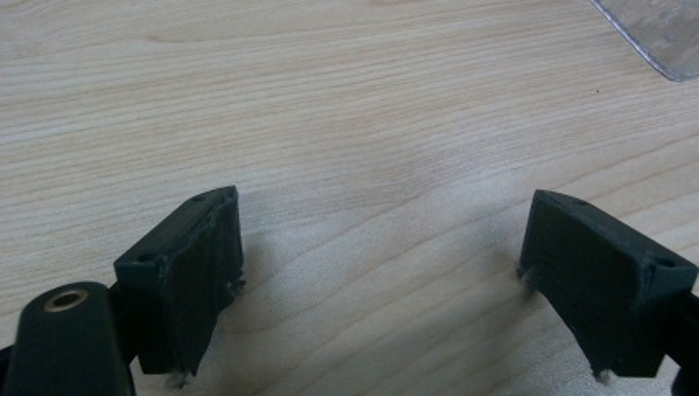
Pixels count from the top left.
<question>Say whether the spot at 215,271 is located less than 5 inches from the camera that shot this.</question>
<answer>Yes.</answer>
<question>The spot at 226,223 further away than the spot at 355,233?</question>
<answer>No.</answer>
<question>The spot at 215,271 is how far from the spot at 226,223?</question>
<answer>Around 0.4 inches.</answer>
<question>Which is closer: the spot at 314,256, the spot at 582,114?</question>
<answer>The spot at 314,256 is closer to the camera.</answer>
